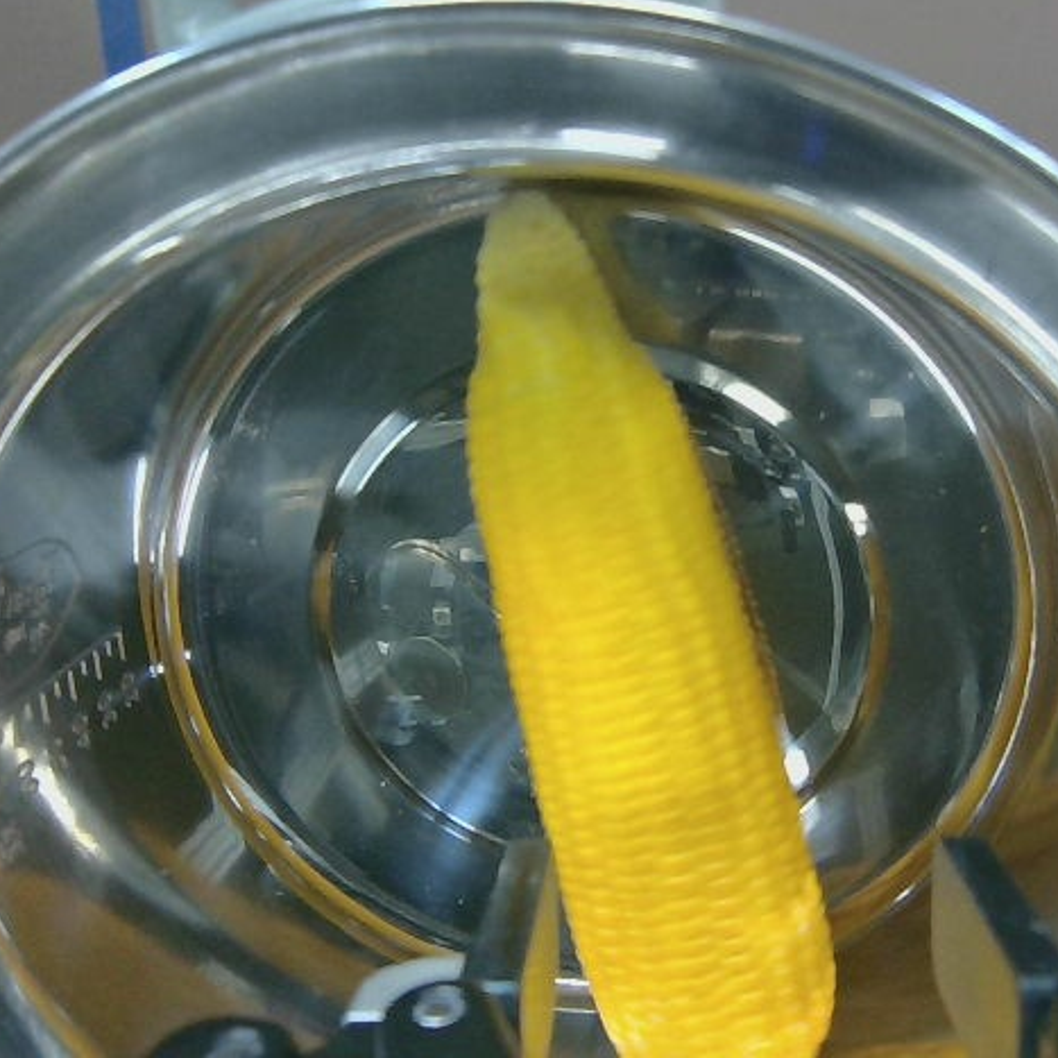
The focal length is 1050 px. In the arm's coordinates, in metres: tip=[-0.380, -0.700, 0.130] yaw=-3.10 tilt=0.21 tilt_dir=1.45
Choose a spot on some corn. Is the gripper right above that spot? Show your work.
Corn: at (630, 633)
Spot straight below the gripper: (731, 768)
Gap right in the image ≈ -0.018 m
Gap up in the image ≈ 0.027 m
Image right, in the arm's axes = (cos(yaw), sin(yaw)) = (cos(-3.10), sin(-3.10)) = (-0.999, -0.042)
Image up, in the arm's axes = (-sin(yaw), cos(yaw)) = (0.042, -0.999)
Move = gap right · image right + gap up · image up = -0.018 · (-0.999, -0.042) + 0.027 · (0.042, -0.999) = (0.019, -0.026) m
Goal = tip + move = (-0.380, -0.700) + (0.019, -0.026) = (-0.361, -0.726) m
Length of the move = √(0.019² + (-0.026)²) = 0.032 m
Lined up (within 0.02 m)? 0.032 ≥ 0.02, so no
